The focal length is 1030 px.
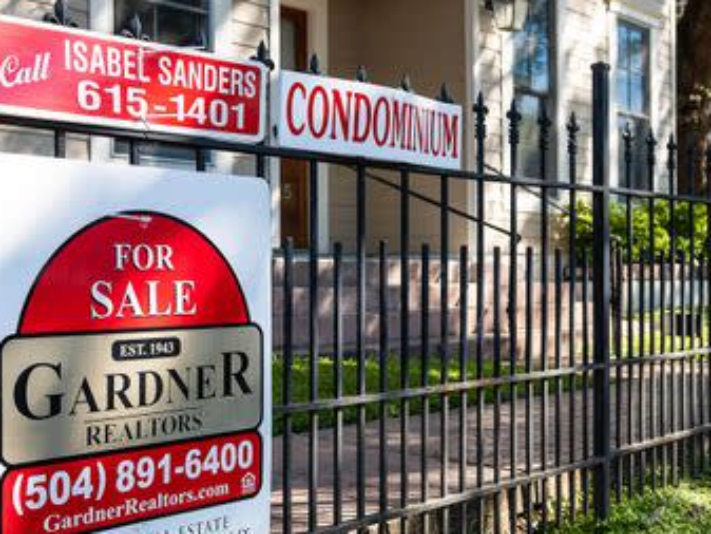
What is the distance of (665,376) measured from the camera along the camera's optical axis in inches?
214

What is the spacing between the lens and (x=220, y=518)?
9.86ft

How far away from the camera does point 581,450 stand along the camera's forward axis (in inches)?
195

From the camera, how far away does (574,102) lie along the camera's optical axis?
516 inches

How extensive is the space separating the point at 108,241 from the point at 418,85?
31.4ft

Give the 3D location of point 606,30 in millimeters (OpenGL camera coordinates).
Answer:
(3381, 3188, -13922)

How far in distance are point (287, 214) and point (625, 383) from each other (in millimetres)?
6882

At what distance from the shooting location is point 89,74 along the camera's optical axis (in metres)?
2.66

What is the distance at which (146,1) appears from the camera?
8.40 m

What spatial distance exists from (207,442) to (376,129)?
1.27 m

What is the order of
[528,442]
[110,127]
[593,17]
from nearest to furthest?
[110,127]
[528,442]
[593,17]

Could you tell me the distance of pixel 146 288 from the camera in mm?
2758

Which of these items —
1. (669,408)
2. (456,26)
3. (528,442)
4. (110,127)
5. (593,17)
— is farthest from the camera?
(593,17)

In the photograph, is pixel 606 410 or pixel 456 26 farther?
pixel 456 26

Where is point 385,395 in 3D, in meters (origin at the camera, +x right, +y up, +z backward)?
(0.10, -0.45, -3.57)

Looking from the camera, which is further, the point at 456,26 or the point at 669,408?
the point at 456,26

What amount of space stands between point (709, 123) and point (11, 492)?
14.3 meters

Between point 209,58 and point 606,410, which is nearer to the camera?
point 209,58

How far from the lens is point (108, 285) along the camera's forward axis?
2.66m

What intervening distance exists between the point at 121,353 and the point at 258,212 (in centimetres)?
66

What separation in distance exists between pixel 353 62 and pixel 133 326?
32.6 ft

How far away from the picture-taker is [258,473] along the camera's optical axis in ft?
10.3

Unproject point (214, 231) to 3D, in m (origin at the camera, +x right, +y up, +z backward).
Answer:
(-0.41, 0.10, -2.96)
